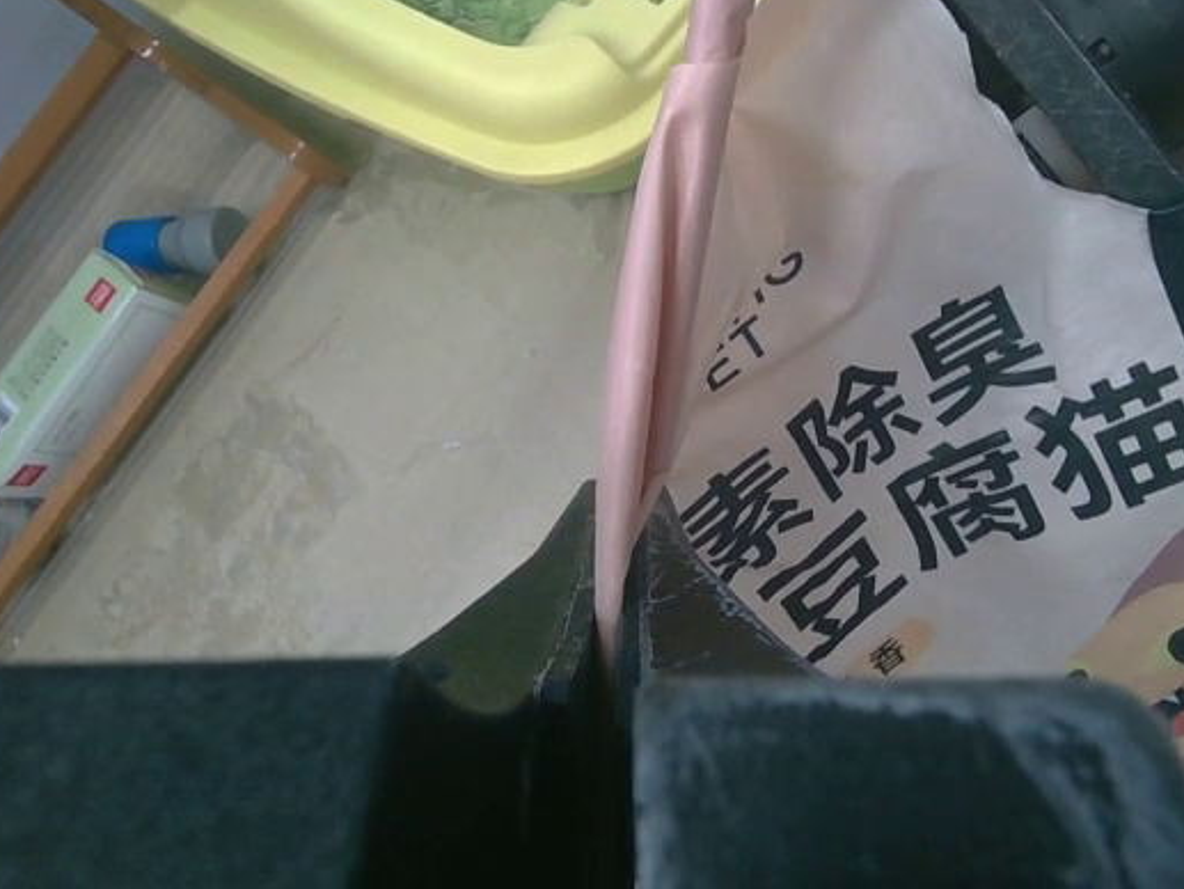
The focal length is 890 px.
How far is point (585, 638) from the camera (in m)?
0.082
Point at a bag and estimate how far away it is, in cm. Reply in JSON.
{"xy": [974, 418], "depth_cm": 17.8}
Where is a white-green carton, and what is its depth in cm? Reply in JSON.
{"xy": [79, 360], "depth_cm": 38.1}
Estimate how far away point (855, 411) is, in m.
0.176
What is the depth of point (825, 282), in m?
0.167
